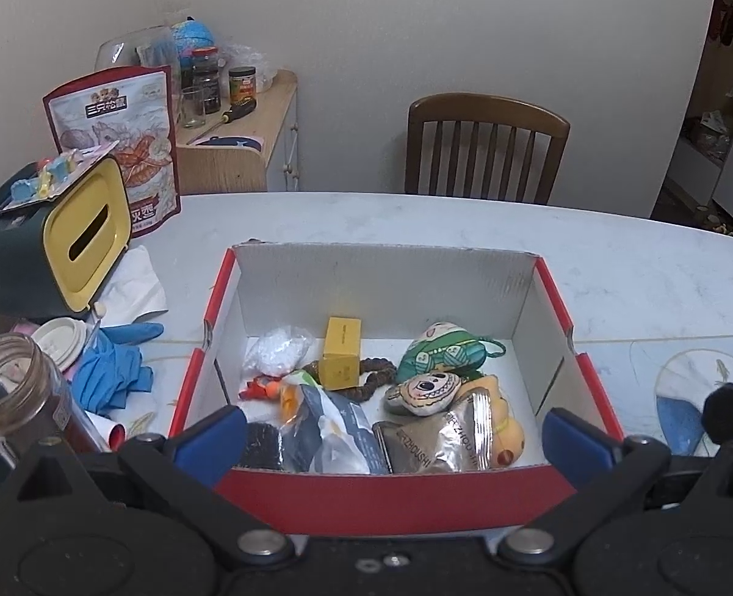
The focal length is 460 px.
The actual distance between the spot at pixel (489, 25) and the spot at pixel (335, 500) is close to 1.217 metres.
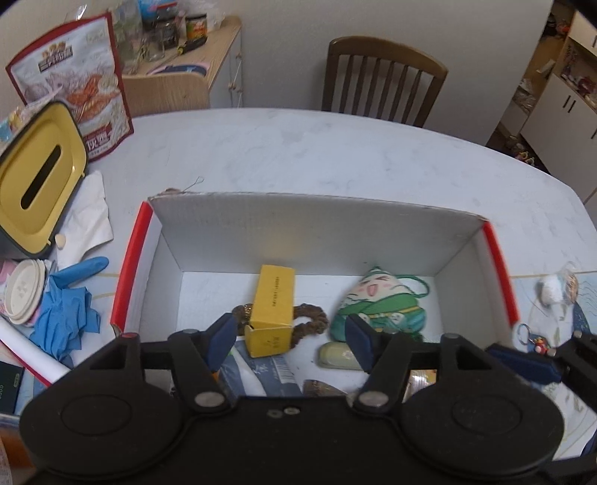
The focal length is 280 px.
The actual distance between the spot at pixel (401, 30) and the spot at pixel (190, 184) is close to 0.991 metres.
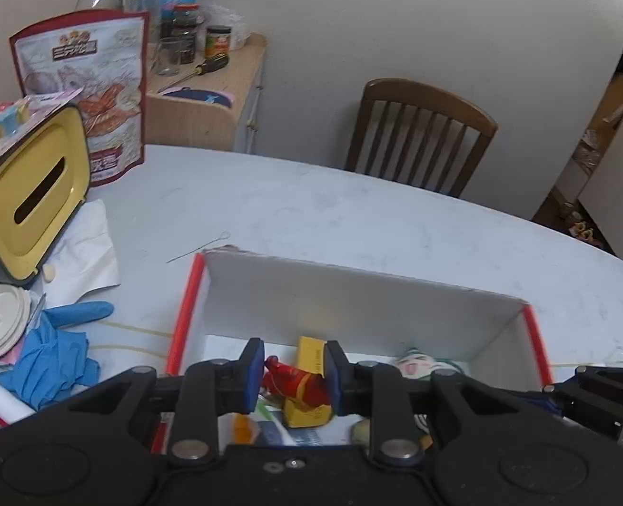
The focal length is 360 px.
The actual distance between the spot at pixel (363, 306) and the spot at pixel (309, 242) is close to 0.158 metres.
